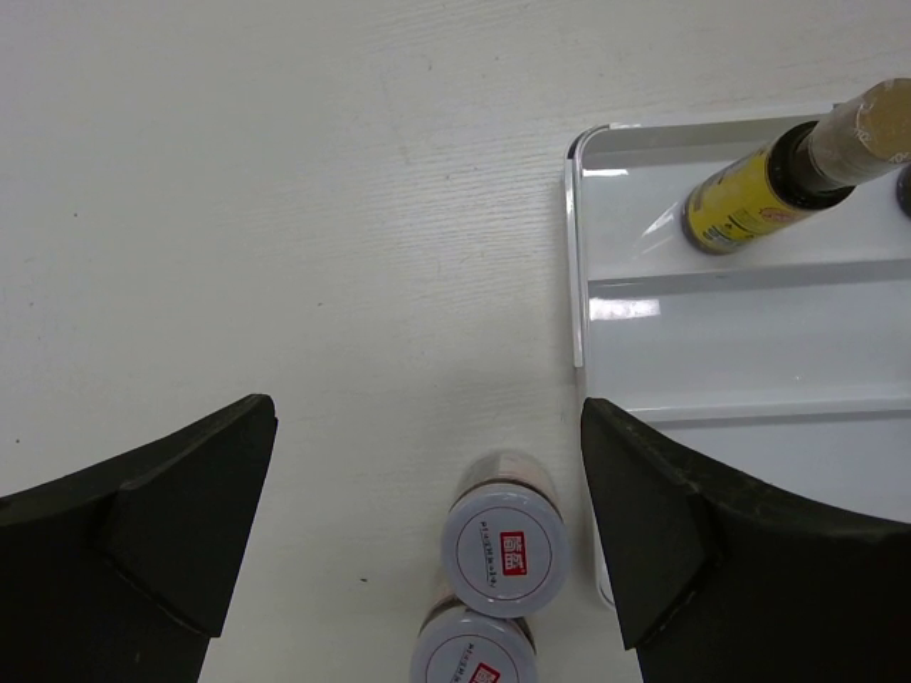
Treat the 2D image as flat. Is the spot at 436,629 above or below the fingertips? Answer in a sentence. The spot at 436,629 appears below the fingertips in the 2D image.
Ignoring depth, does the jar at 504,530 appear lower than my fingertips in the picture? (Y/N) Y.
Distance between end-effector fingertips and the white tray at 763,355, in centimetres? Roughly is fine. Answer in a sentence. The Euclidean distance from the gripper fingertips to the white tray at 763,355 is 27 cm.
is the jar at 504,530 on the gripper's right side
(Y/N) Y
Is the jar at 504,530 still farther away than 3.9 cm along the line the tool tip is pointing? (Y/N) N
